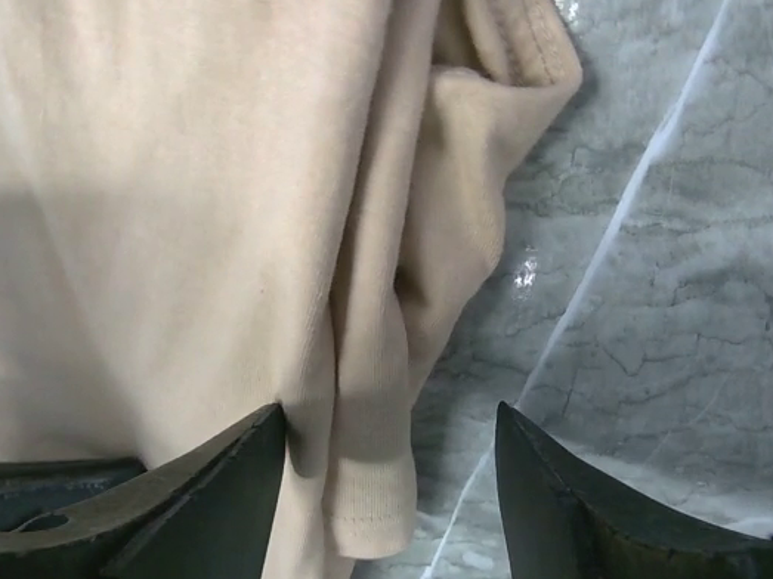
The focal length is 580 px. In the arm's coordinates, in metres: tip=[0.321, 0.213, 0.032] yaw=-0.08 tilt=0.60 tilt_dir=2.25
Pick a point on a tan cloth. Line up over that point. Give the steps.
Tan cloth: pixel (207, 210)
Going straight down, the gripper lands at: (387, 420)
Gap right in the image ≈ -0.049 m
Gap up in the image ≈ 0.049 m
Image right, in the arm's axes = (cos(yaw), sin(yaw)) = (cos(-0.08), sin(-0.08)) = (0.997, -0.080)
Image up, in the arm's axes = (-sin(yaw), cos(yaw)) = (0.080, 0.997)
Move = gap right * image right + gap up * image up = -0.049 * (0.997, -0.080) + 0.049 * (0.080, 0.997) = (-0.045, 0.053) m
Target = tip + move = (0.321, 0.213) + (-0.045, 0.053) = (0.276, 0.266) m
Length of the move = sqrt((-0.045)^2 + 0.053^2) = 0.070 m
Already lined up (within 0.02 m)? 0.070 >= 0.02, so no
